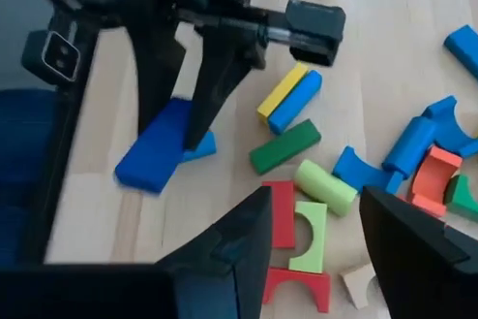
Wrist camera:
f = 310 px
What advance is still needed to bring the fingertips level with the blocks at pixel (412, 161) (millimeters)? around 179 millimeters
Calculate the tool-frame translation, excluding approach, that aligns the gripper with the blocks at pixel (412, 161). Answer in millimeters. right: 111 millimeters, then down: 58 millimeters
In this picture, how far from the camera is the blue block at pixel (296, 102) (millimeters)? around 329 millimeters
